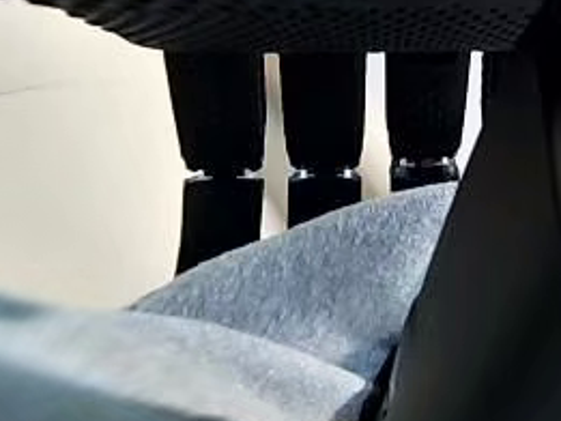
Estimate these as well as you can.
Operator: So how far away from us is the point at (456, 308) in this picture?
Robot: Estimated at 8.3 cm.
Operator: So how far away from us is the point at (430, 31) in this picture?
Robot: Estimated at 8.0 cm.
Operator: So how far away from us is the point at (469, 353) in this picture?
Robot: Estimated at 8.0 cm.
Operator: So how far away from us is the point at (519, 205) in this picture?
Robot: Estimated at 6.8 cm.
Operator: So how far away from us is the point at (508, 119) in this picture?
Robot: Estimated at 7.0 cm.
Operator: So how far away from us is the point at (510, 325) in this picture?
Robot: Estimated at 7.2 cm.
